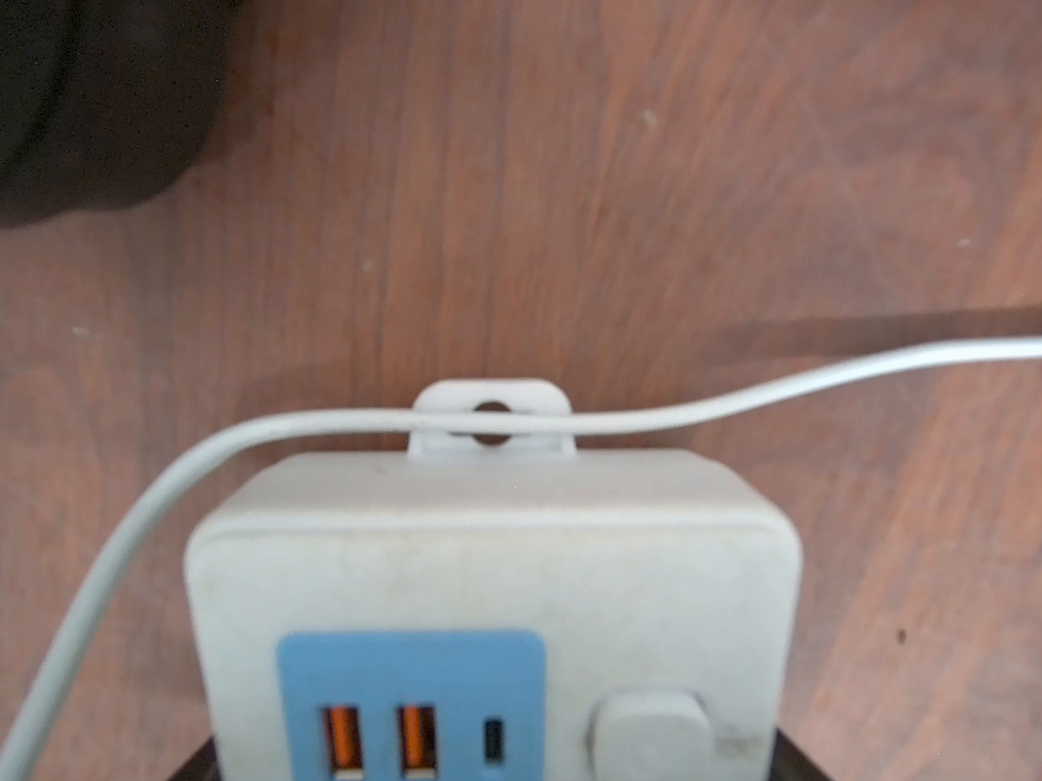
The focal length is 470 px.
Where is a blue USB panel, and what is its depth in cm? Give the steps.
Pixel: (413, 671)
Edges: (286, 731), (544, 731)
Apparent span = 544 - 286 = 258 px
Real span: about 3.5 cm
Depth = focal length * real span / apparent span = 470 * 3.5 / 258 = 6.4 cm
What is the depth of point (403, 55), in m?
0.068
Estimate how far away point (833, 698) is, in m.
0.097
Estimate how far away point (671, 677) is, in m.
0.064
